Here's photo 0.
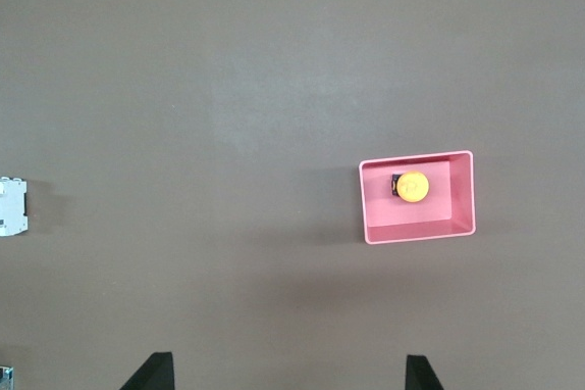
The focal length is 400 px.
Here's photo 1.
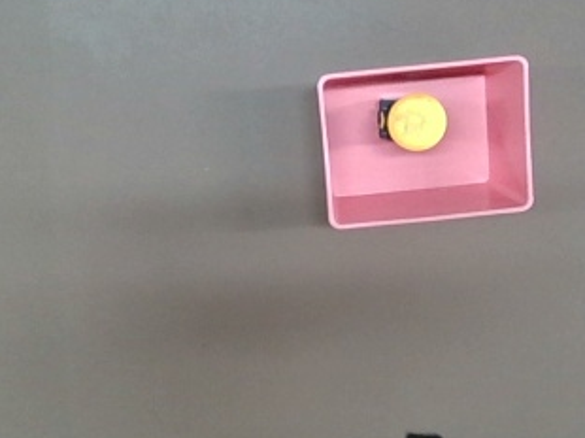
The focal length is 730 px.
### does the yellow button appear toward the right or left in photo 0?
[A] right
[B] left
[A] right

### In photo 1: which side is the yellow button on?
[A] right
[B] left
[A] right

